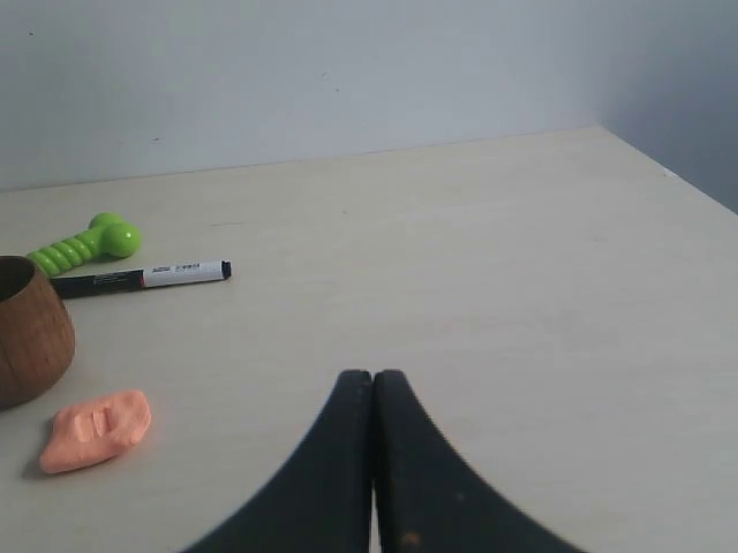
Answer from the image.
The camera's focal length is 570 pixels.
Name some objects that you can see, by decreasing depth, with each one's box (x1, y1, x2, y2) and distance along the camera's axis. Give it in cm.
1. green toy bone: [27, 212, 141, 276], 51.3 cm
2. black marker: [50, 260, 232, 300], 46.6 cm
3. brown wooden cup: [0, 257, 75, 408], 35.3 cm

